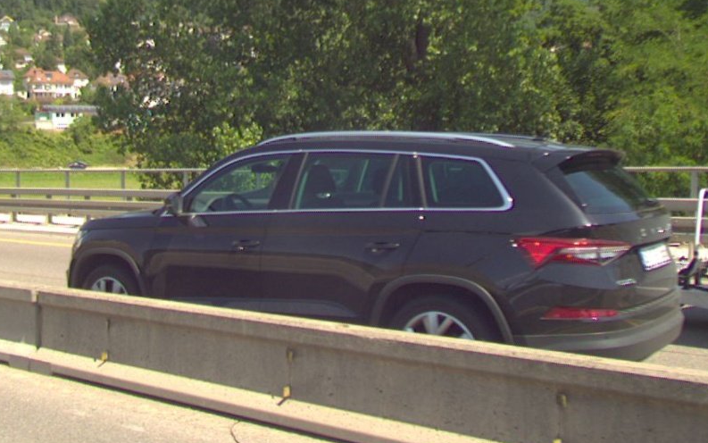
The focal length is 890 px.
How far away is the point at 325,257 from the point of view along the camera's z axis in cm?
560

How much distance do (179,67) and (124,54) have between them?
8.48 ft

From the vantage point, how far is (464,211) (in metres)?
5.34

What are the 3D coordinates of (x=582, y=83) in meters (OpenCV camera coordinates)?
(8.29, -4.98, 34.40)

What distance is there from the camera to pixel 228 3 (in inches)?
1398

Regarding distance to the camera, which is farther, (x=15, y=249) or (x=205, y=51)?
(x=205, y=51)

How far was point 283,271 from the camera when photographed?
18.7ft

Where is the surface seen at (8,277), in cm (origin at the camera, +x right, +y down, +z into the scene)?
(-465, 75, 1157)

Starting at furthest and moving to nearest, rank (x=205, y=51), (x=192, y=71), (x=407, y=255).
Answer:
(x=205, y=51)
(x=192, y=71)
(x=407, y=255)

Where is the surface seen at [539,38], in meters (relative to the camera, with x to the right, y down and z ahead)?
(5.06, -4.94, 25.59)

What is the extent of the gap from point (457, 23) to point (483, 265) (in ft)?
73.4

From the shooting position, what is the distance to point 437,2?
2790 cm

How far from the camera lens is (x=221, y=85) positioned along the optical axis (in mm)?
27150

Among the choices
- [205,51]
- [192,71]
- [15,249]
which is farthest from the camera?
[205,51]

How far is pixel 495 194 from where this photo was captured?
512cm

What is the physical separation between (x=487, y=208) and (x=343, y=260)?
93 centimetres

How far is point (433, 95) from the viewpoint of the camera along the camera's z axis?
87.9 ft

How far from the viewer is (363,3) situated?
28.1m

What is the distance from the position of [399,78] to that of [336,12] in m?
3.41

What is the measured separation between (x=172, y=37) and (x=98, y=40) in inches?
99.8

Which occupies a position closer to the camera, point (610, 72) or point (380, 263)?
point (380, 263)

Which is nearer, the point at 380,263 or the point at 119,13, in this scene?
the point at 380,263

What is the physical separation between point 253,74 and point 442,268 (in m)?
24.9
